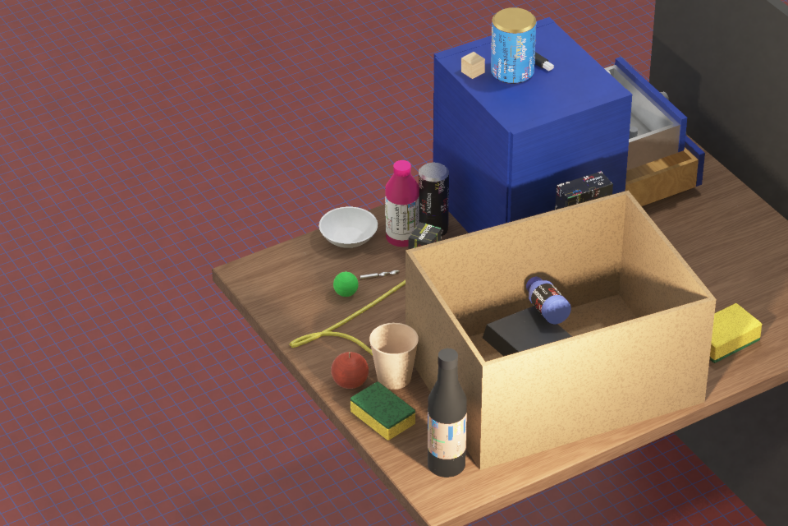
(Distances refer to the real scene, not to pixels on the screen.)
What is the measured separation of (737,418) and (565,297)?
743mm

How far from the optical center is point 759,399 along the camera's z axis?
14.613 feet

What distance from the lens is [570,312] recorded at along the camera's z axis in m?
3.813

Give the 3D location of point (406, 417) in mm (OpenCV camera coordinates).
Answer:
(20, 247, 3739)

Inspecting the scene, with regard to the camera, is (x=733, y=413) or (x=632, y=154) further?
(x=733, y=413)

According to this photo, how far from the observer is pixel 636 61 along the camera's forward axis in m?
5.815

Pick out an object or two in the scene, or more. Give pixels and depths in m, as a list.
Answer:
- sponge (382, 410): 3.745 m
- cube (473, 65): 3.966 m

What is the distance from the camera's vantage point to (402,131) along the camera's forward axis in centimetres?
559.3

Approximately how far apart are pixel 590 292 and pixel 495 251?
0.236m

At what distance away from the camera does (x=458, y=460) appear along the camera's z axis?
3658 millimetres

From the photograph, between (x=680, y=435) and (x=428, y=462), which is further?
(x=680, y=435)

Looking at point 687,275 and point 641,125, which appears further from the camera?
point 641,125

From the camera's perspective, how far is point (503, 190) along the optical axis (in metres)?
3.954

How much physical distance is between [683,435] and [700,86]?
83.6cm

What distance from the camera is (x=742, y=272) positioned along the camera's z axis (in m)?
4.054

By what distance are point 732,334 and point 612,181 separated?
0.362 meters

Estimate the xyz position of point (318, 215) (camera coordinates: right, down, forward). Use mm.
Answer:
(-173, -108, 5348)

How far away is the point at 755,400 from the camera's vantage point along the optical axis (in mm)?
4469
